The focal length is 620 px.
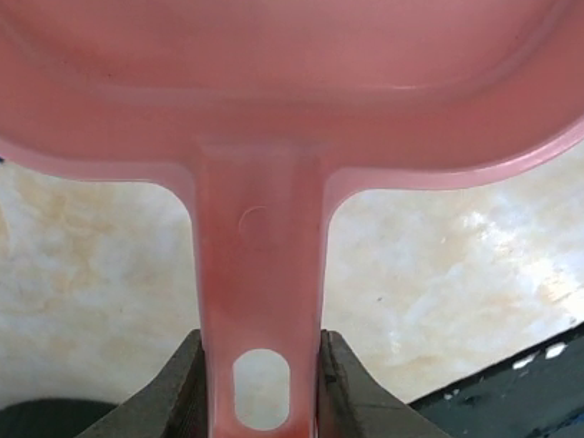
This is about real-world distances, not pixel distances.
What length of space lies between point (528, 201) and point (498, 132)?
13.6 cm

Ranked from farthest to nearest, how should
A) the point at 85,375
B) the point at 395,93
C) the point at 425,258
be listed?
1. the point at 85,375
2. the point at 425,258
3. the point at 395,93

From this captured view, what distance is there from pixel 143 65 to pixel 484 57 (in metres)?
0.072

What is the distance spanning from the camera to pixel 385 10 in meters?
0.128

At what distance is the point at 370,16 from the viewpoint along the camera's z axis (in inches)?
5.08

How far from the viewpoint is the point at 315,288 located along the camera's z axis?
0.406 ft

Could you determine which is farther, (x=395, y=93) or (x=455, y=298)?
(x=455, y=298)

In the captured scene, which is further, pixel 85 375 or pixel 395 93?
pixel 85 375

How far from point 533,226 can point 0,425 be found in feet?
1.078

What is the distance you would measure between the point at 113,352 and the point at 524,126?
0.274 meters

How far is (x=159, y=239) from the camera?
0.269 meters

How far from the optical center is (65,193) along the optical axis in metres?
0.254

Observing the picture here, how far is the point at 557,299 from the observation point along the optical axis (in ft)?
0.913

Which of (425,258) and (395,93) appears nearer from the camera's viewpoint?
(395,93)

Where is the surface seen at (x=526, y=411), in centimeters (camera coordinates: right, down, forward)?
(12.8, 10.6, 33.6)

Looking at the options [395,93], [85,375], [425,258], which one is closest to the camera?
[395,93]

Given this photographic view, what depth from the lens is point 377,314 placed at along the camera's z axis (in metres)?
0.293

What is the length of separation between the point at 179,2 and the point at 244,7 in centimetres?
1.4

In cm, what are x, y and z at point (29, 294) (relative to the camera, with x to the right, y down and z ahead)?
(-13.1, 3.7, 30.0)

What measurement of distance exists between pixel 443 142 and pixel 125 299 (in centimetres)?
21.8

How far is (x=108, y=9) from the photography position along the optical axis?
5.37 inches

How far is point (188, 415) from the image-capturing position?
0.309 feet

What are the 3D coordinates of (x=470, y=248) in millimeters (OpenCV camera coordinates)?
(74, 13, 260)
